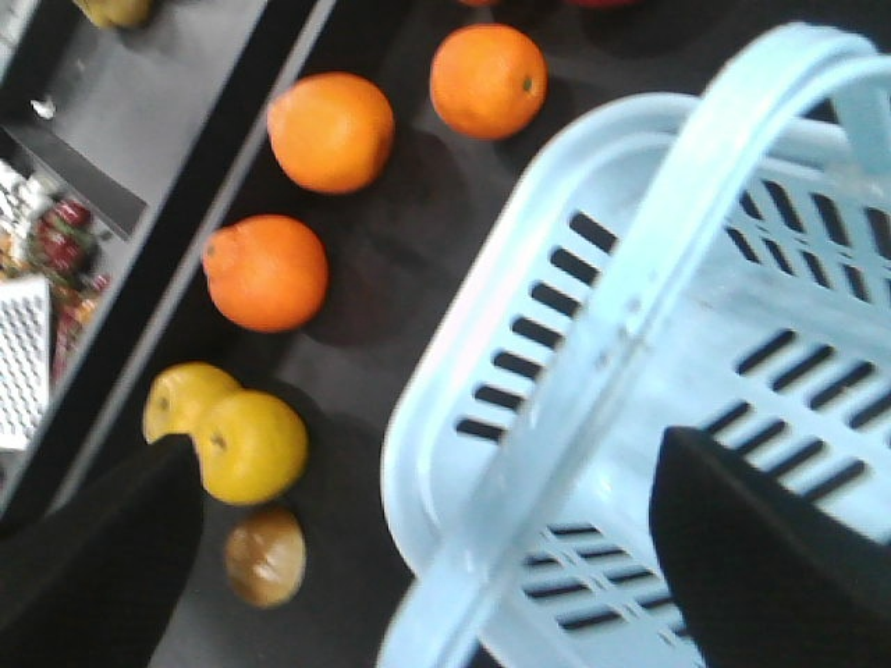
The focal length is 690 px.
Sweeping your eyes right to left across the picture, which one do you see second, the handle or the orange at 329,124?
the orange
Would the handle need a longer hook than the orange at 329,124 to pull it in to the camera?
no
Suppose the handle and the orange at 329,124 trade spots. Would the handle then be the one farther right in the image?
no
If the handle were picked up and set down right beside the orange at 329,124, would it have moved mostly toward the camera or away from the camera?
away from the camera
